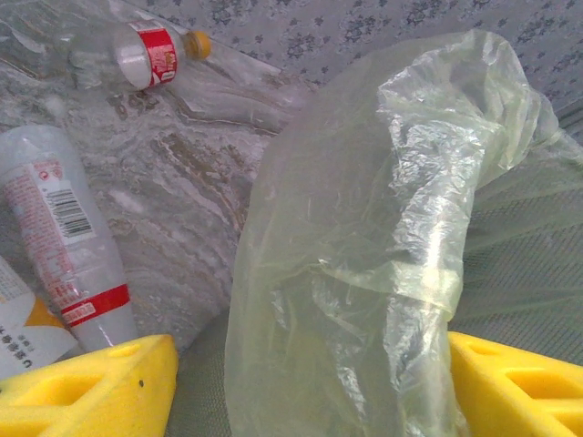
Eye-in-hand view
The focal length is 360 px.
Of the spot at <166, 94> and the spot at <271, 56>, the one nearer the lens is the spot at <166, 94>.
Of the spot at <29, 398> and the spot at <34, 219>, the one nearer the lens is the spot at <29, 398>.
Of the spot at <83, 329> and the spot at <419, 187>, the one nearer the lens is the spot at <419, 187>.
